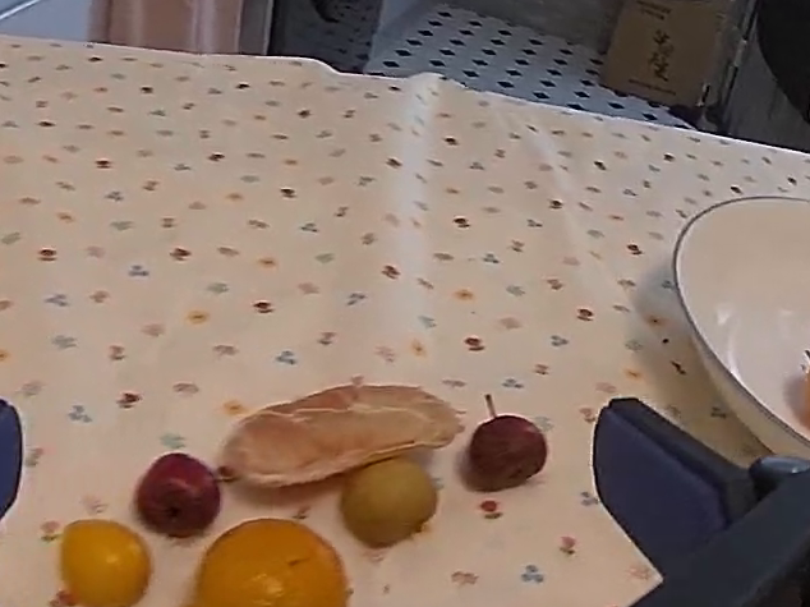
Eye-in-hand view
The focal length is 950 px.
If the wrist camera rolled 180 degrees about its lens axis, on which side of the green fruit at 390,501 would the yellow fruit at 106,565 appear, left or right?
right

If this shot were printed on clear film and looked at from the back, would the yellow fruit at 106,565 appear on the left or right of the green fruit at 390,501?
right

